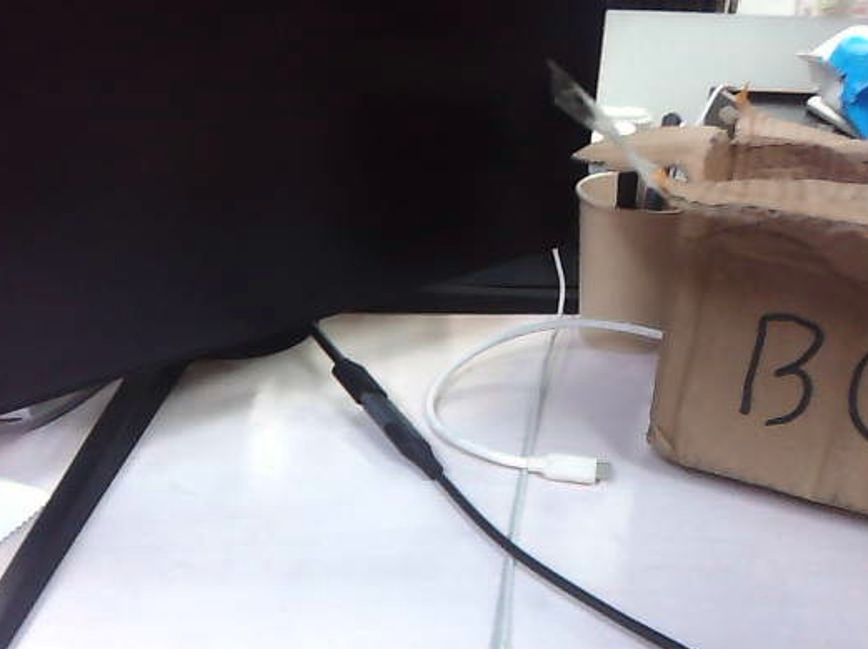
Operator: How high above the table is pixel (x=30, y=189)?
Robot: 0.136 meters.
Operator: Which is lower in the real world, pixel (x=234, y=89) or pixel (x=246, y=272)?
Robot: Pixel (x=246, y=272).
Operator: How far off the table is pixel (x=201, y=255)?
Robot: 0.097 meters.
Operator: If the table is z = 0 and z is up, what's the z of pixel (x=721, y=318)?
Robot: 0.088 meters.
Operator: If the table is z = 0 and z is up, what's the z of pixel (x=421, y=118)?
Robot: 0.140 meters.
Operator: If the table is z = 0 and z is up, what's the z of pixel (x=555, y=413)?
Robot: 0.000 meters.
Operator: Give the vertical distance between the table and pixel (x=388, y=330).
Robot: 0.000 meters.
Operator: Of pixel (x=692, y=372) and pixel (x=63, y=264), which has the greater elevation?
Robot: Pixel (x=63, y=264).
